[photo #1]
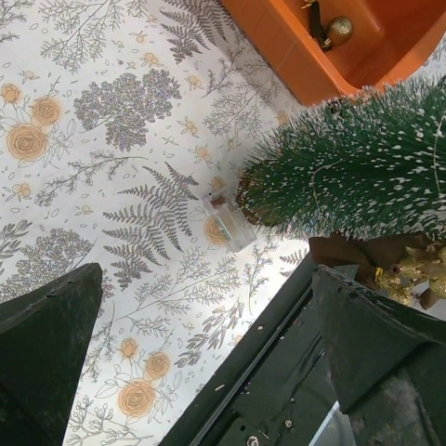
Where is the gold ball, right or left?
Right.
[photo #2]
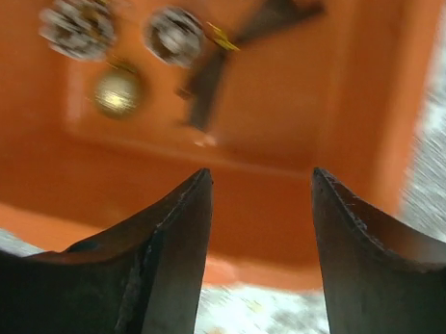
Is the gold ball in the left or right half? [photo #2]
Left.
